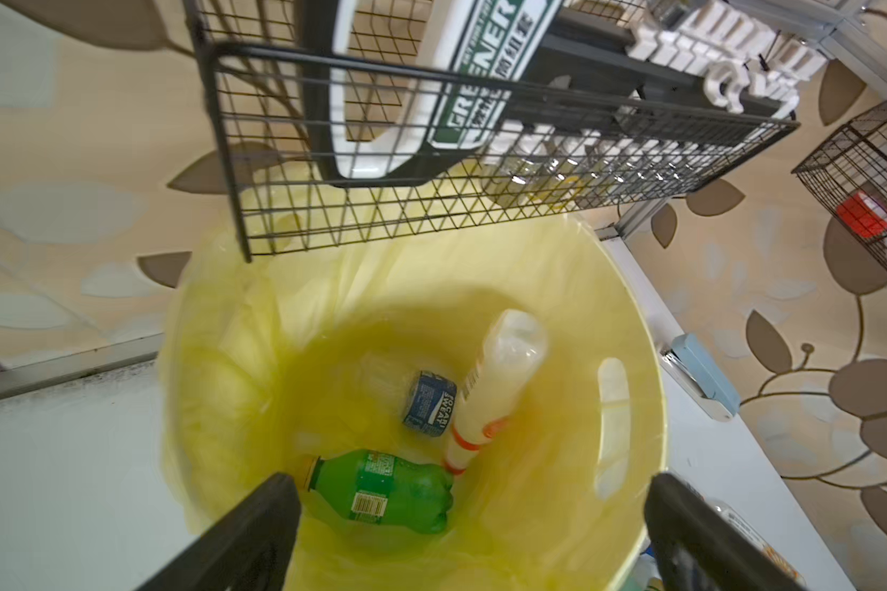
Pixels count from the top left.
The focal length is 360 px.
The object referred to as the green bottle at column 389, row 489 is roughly 13.4 centimetres long.
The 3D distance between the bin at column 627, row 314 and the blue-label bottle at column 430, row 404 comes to 21.8 centimetres.
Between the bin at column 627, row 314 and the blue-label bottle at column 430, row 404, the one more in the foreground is the bin.
